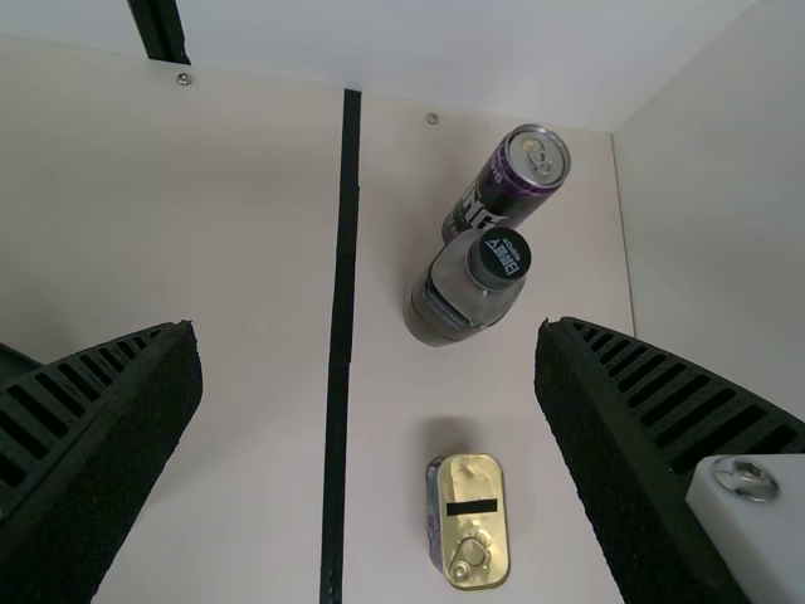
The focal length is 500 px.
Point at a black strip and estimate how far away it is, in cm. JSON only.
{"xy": [340, 327], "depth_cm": 45.4}
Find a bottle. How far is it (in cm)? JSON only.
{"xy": [464, 288], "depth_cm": 34.7}
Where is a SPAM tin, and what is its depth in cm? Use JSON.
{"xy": [472, 524], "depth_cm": 38.9}
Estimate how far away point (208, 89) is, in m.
0.49
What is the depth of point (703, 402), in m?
0.07
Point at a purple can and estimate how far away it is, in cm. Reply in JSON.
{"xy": [511, 181], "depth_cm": 36.9}
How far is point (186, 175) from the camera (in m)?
0.46
